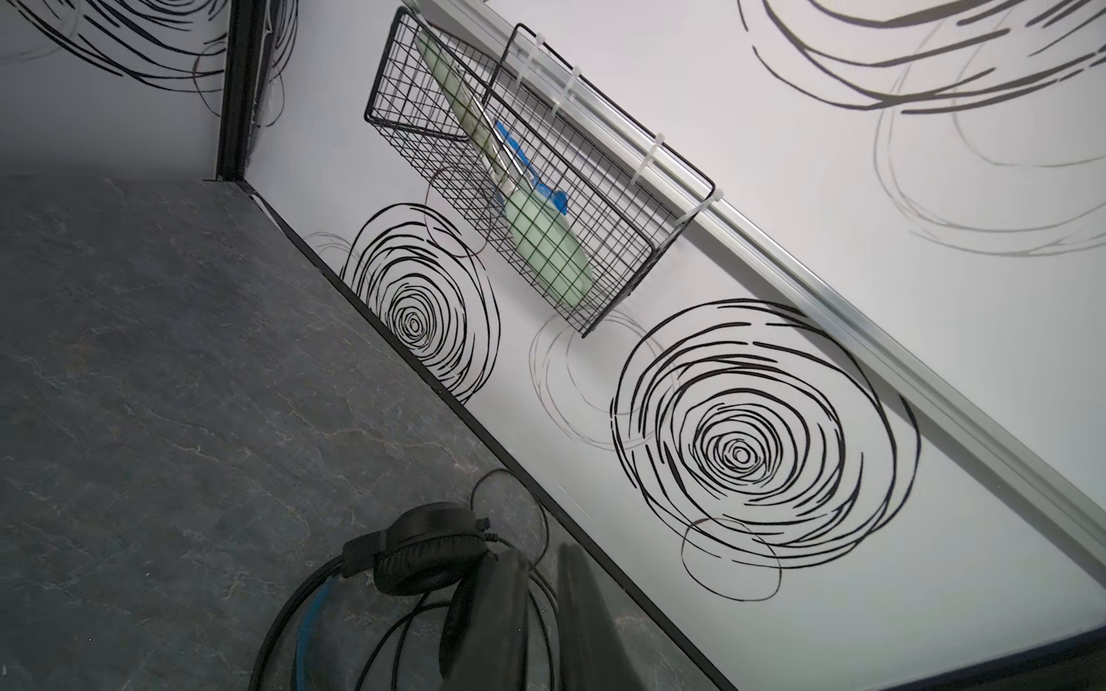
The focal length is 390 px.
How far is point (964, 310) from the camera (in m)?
0.34
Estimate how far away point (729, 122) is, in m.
0.37
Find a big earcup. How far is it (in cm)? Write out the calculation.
Location: (428, 565)
Edge pixels: (374, 580), (487, 549)
Span in the image = √((487 − 374)² + (580 − 549)²) = 117 px
Real span ≈ 10.1 cm
Distance from the camera = focal length × real span ÷ span in the image = 390 × 10.1 ÷ 117 = 33.7 cm
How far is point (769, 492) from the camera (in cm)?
46.2
